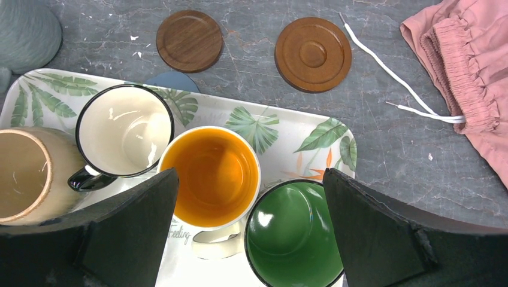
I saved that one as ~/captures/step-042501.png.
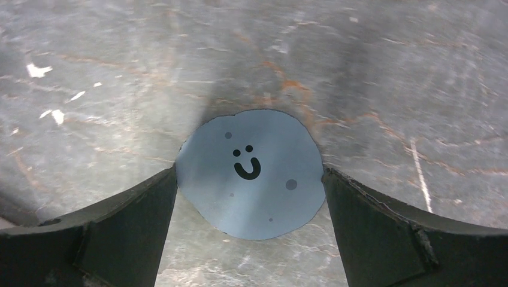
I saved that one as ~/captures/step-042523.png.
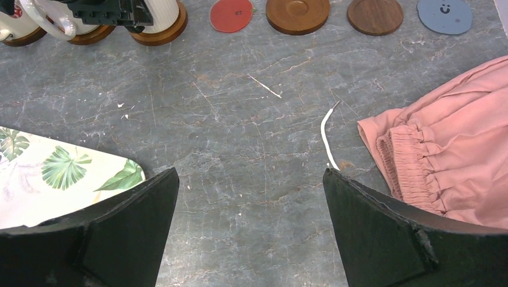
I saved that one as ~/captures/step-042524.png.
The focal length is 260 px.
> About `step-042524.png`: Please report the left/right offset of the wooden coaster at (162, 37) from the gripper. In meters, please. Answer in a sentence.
The side offset from the fingertips to the wooden coaster at (162, 37) works out to 0.154 metres left.
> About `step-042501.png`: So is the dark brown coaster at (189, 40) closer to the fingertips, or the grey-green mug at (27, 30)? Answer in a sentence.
Considering the dark brown coaster at (189, 40) and the grey-green mug at (27, 30), the one nearest the gripper tips turns out to be the dark brown coaster.
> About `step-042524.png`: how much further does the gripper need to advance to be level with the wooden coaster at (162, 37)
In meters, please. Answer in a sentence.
The forward offset of the wooden coaster at (162, 37) from the gripper's fingertips along the approach axis is 0.341 metres.
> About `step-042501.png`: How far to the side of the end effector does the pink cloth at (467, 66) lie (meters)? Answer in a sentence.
Measured sideways from the fingers, the position of the pink cloth at (467, 66) is 0.292 metres right.
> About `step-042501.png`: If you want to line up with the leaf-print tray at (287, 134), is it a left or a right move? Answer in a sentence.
For alignment with the leaf-print tray at (287, 134), the direction of travel is right.
